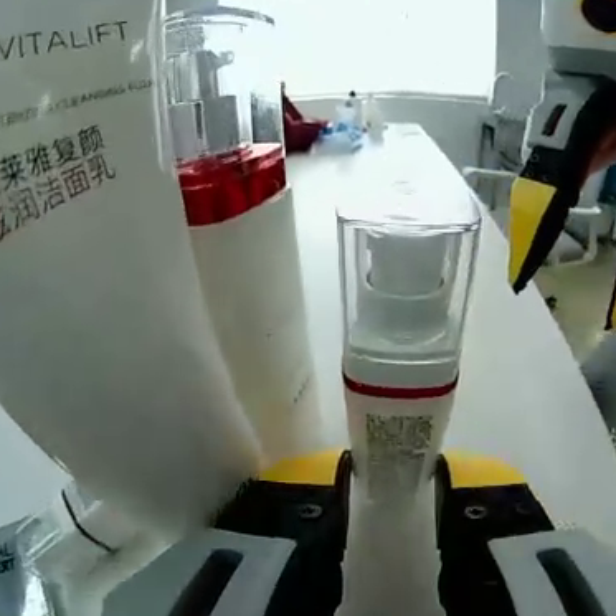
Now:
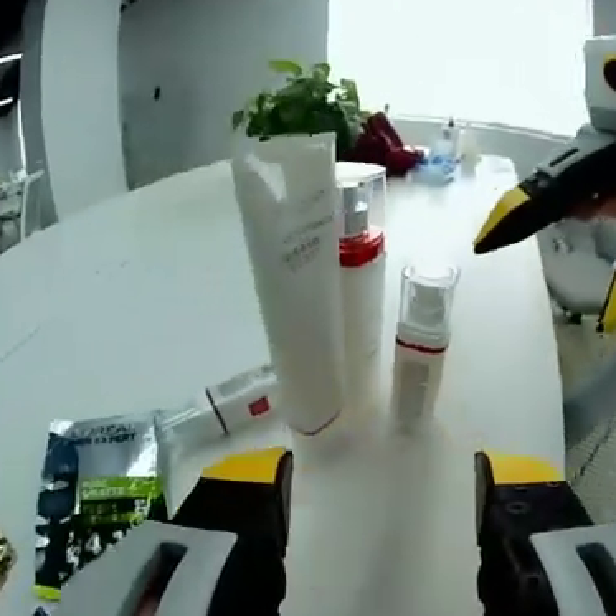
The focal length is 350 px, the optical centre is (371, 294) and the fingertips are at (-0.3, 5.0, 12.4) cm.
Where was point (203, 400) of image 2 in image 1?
[64, 516]
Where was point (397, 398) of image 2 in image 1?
[366, 469]
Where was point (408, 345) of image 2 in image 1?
[385, 392]
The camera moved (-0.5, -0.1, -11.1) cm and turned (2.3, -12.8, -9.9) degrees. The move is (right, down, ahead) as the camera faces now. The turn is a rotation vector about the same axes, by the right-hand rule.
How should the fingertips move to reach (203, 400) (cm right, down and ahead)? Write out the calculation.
Match in image 1: (64, 516)
Lens distortion: too large to triangulate
Estimated depth ≈ 21.3 cm
Right of the camera ≈ -11.6 cm
Down from the camera ≈ 7.2 cm
Offset = (right, down, depth) − fingertips = (-11.6, 7.2, 21.3) − (-0.3, 5.0, 12.4) = (-11.3, 2.2, 8.9) cm
Is that point where the fingertips would close? no
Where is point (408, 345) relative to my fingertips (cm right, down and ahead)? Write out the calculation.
Match in image 1: (385, 392)
Lens distortion: small
With the camera's turn undone = (385, 392) rotated by (-2.3, 12.8, 9.9) degrees = (446, 418)
Disparity in y = 418 − 345 = 73 px
Pixels from centre = 418 − 294 = 124 px
Depth = (focal length × move down − pixels from centre × move ahead) ÷ disparity = (350 × (-0.1) − 124 × (-11.1)) ÷ 73 = (-35 − (-1376.4)) ÷ 73 = 1341.4 ÷ 73 = 18.4 cm
Right of the camera = (x − centre x) × depth ÷ focal length = (408 − 371) × 18.4 ÷ 350 = 1.9 cm
Down from the camera = (y − centre y) × depth ÷ focal length = (345 − 294) × 18.4 ÷ 350 = 2.7 cm
Offset = (right, down, depth) − fingertips = (1.9, 2.7, 18.4) − (-0.3, 5.0, 12.4) = (2.2, -2.3, 6.0) cm
Is that point where the fingertips would close? no
